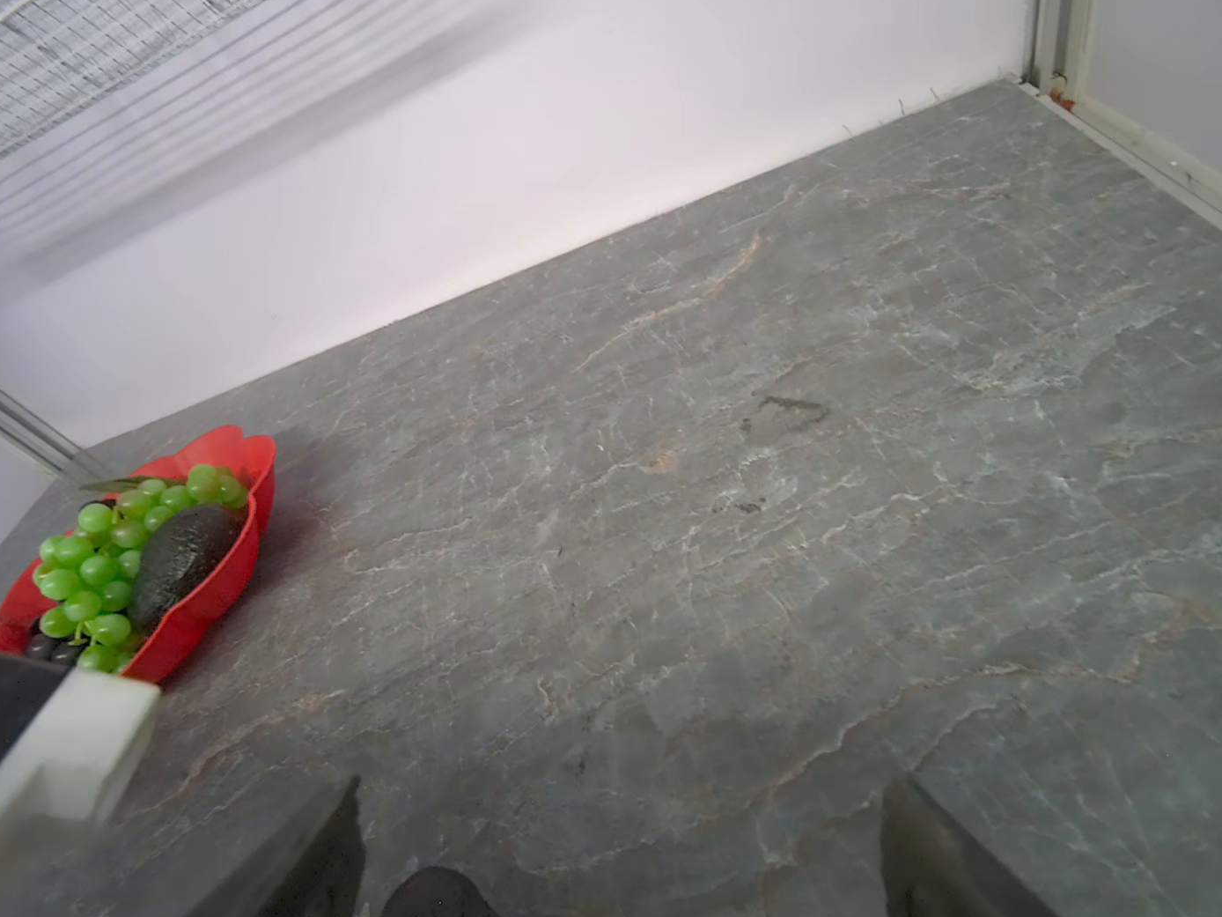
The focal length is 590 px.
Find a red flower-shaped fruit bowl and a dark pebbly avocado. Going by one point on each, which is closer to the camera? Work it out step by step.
Red flower-shaped fruit bowl: pixel (224, 446), depth ≈ 49.4 cm
Dark pebbly avocado: pixel (189, 545), depth ≈ 38.9 cm
Compare the depths: 38.9 < 49.4
Closer: dark pebbly avocado
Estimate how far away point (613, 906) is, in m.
0.22
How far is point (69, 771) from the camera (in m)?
0.14
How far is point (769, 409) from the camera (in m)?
0.34
